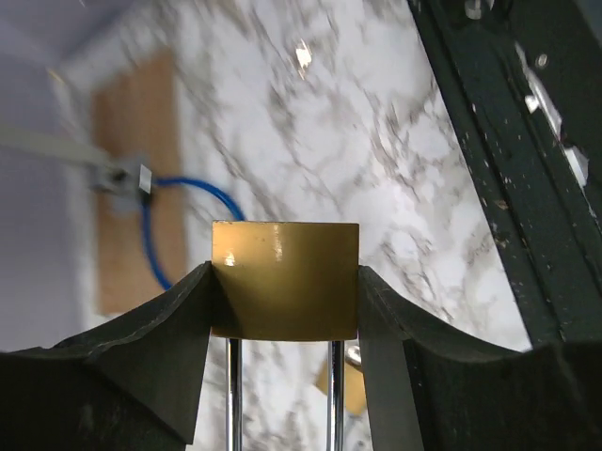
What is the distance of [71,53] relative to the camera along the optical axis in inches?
30.86

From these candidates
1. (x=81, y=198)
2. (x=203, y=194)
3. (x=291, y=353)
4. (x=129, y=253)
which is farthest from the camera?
(x=81, y=198)

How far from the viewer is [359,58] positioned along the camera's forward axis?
47.3 cm

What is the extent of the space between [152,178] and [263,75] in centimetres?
24.5

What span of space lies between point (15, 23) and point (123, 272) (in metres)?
0.533

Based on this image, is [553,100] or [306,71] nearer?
[553,100]

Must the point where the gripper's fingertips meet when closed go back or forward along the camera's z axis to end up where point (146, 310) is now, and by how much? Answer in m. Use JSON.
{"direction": "back", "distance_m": 0.054}

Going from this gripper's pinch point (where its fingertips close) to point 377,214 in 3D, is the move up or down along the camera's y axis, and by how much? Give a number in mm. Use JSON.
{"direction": "up", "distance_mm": 37}

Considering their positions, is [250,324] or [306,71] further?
[306,71]

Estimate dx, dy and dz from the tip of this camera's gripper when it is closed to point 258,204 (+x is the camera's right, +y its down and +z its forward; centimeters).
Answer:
(-5.9, -5.5, 38.0)

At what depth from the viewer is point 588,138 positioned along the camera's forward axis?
1.159ft

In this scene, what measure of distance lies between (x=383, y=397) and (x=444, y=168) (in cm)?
36.4

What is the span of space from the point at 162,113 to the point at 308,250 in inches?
22.97

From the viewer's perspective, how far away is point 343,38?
0.486 meters

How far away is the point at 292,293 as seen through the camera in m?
0.135

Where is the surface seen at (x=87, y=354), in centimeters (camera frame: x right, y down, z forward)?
(-3.6, 2.1, 6.1)

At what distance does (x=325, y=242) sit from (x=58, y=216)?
29.89 inches

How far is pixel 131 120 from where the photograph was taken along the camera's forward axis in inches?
25.91

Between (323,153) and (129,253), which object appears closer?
(323,153)

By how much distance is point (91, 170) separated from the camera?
1.910 ft

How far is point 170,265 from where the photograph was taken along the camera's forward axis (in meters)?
0.585

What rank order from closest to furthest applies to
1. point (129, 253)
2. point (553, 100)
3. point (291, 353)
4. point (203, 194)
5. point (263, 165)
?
point (553, 100) → point (291, 353) → point (263, 165) → point (203, 194) → point (129, 253)

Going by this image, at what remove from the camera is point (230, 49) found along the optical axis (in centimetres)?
57.6

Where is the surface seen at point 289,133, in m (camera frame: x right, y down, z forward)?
(-0.020, -0.134, 0.514)

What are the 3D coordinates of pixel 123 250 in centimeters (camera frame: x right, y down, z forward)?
(-31.4, 3.6, 64.0)

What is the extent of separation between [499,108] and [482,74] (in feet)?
0.146

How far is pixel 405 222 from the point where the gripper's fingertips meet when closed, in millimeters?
309
